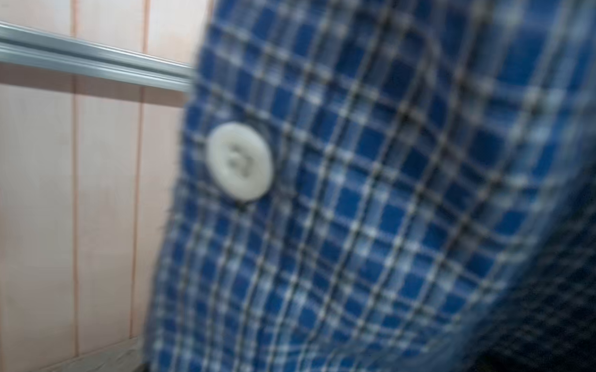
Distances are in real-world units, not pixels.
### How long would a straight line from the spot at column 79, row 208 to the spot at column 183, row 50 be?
The distance is about 224 millimeters.

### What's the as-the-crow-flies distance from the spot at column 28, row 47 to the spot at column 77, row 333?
Roughly 349 millimeters.

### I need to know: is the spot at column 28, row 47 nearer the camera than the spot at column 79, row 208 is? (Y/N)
Y

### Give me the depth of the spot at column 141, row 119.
Somewhere near 419 millimeters.

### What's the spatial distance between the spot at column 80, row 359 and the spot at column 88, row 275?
Just about 109 millimeters.

